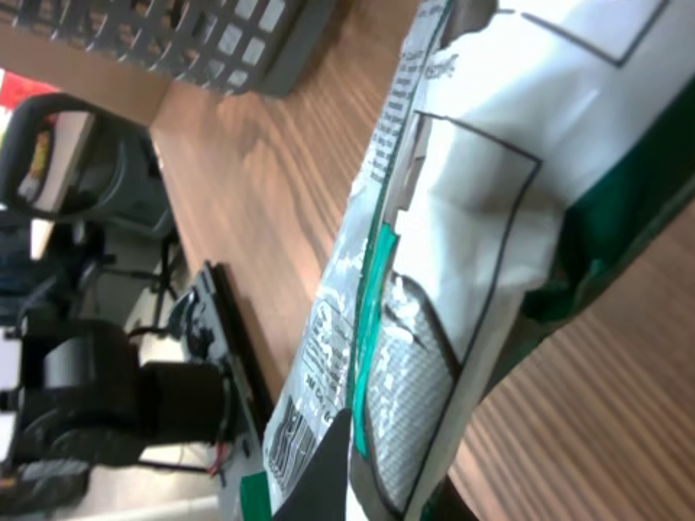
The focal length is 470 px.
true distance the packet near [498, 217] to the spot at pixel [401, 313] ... 1.9 cm
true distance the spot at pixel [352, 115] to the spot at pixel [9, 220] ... 223.7 cm
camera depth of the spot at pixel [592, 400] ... 19.9 cm
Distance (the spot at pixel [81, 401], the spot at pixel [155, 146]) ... 54.4 cm
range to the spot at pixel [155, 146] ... 73.3 cm
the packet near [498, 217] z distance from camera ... 6.3 cm
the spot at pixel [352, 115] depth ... 36.8 cm
